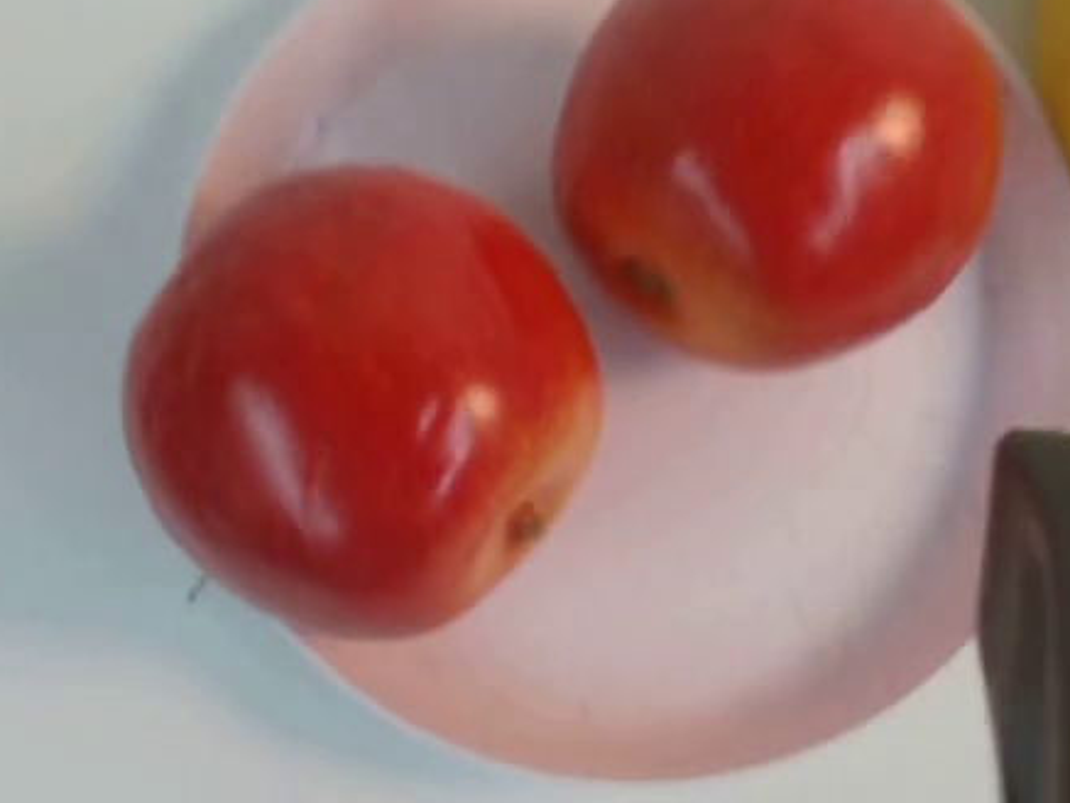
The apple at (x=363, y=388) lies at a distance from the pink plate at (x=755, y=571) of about 11.0 centimetres.
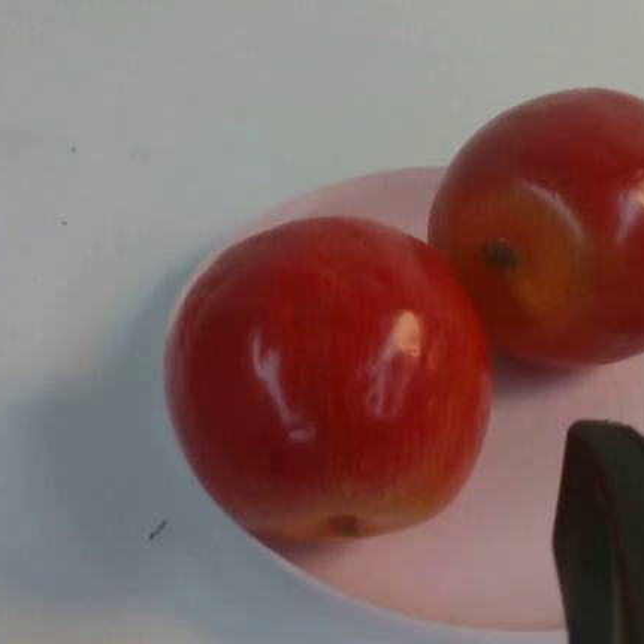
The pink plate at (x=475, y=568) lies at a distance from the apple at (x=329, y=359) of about 8.5 centimetres.
